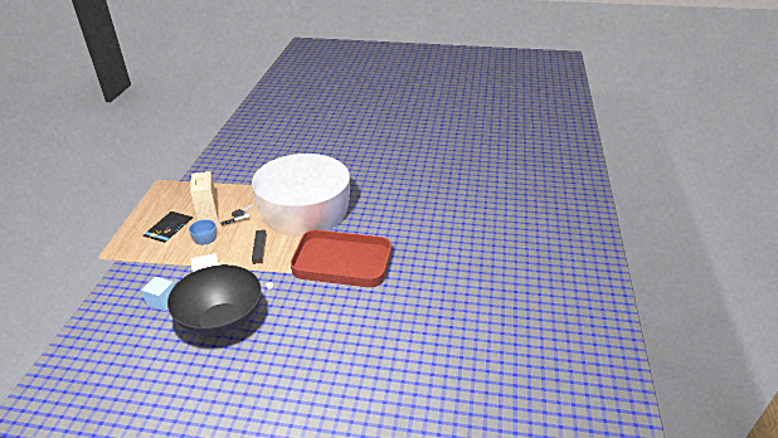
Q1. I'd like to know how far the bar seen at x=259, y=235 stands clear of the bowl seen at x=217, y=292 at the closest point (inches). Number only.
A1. 3.0

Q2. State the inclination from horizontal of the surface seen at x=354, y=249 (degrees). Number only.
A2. 0

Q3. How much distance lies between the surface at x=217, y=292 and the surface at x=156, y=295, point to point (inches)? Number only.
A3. 3.6

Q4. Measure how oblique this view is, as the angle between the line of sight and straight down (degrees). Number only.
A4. 54

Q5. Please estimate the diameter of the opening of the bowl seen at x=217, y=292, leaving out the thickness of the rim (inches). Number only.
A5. 5.4

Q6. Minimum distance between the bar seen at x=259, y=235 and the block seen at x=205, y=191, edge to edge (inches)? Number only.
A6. 3.5

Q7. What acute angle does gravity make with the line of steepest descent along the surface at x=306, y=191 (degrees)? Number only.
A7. 88

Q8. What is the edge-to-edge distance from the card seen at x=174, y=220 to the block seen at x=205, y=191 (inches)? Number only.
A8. 0.5

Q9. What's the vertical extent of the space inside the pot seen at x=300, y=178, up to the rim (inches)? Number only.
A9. 2.7

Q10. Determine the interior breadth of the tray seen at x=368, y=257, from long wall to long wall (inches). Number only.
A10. 4.3

